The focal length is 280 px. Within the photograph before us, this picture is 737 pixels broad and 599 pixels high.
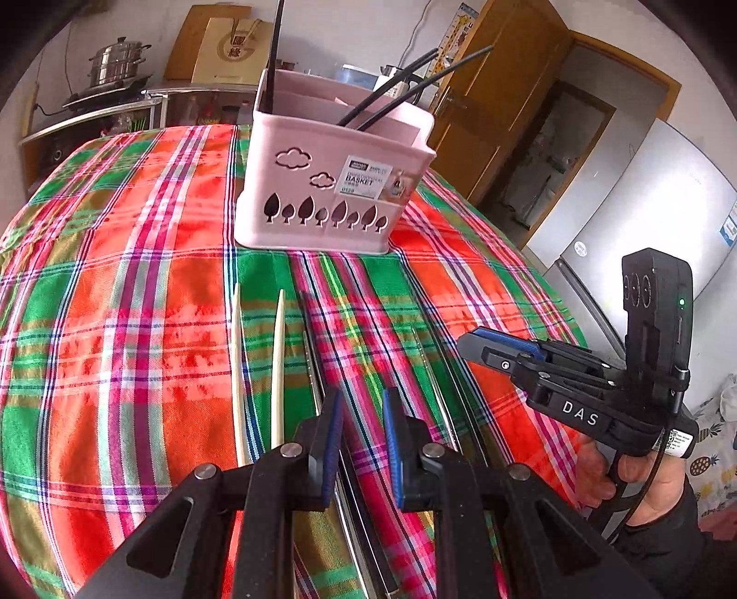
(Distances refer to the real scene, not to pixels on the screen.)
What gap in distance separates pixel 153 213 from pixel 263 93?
0.144 meters

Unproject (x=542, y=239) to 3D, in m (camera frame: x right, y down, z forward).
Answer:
(1.823, -0.852, 2.415)

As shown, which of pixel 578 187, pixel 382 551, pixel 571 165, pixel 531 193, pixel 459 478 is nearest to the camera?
pixel 459 478

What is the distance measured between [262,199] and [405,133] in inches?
5.54

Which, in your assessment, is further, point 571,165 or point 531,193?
point 531,193

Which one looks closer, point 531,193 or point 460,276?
point 460,276

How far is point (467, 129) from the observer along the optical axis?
1191 mm

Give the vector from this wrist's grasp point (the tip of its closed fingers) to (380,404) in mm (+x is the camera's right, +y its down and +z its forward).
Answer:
(9, 15, 36)

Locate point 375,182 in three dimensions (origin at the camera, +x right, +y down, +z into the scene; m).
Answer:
(0.008, -0.110, 0.205)

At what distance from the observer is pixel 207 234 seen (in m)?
0.200

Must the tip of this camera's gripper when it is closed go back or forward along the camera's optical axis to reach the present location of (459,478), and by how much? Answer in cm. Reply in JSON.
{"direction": "back", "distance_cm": 6.6}

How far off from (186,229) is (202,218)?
22 millimetres

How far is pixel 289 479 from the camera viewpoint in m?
0.067

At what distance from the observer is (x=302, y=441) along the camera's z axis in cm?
8.4

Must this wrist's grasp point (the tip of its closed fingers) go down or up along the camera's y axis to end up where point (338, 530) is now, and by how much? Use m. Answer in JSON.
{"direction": "down", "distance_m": 0.067}

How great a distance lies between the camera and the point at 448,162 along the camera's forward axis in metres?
1.360

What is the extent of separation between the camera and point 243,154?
32.2 centimetres

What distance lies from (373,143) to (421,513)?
24.1 cm

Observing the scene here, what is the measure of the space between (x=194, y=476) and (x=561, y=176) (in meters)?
4.314

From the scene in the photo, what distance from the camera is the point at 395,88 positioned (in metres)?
0.880

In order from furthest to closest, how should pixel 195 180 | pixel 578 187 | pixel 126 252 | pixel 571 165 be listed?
pixel 571 165
pixel 578 187
pixel 195 180
pixel 126 252

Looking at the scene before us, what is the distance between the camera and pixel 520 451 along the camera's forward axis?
0.179 metres

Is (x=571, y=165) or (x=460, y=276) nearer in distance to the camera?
(x=460, y=276)

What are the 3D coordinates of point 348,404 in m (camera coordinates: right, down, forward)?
(-0.010, 0.048, 0.160)

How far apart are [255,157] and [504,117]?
1745 mm

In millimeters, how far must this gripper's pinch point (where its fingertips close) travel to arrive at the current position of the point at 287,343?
66

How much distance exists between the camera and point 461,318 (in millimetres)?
249
